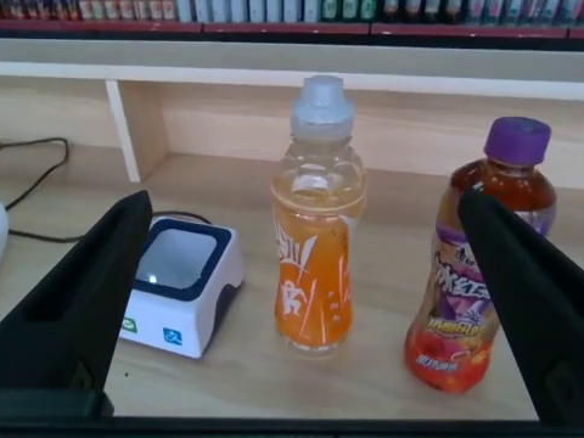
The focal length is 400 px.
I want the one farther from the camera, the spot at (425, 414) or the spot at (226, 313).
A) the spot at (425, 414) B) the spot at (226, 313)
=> B) the spot at (226, 313)
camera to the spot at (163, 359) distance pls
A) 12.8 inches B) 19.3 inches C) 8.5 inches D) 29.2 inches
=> A) 12.8 inches
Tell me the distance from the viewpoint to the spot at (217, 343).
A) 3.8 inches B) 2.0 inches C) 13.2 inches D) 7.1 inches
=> C) 13.2 inches
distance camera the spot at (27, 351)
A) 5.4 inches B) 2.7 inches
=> B) 2.7 inches
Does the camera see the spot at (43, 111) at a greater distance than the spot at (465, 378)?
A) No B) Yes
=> B) Yes
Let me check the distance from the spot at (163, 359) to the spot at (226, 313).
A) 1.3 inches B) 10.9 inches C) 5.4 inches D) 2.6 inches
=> D) 2.6 inches
